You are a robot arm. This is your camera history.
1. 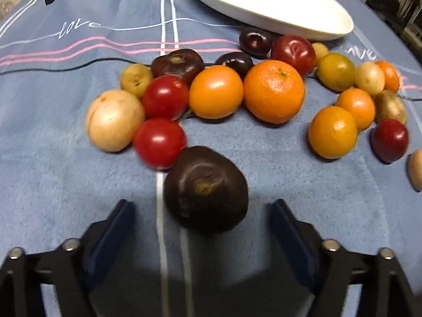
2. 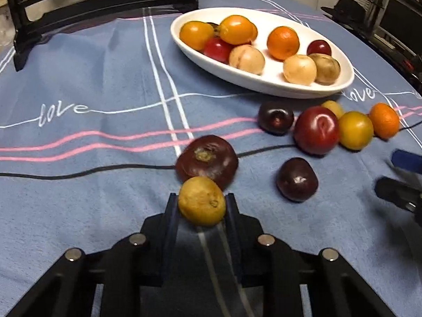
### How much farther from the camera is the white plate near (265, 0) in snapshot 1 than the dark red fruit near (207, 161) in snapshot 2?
119 mm

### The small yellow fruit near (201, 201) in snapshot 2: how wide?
about 25 mm

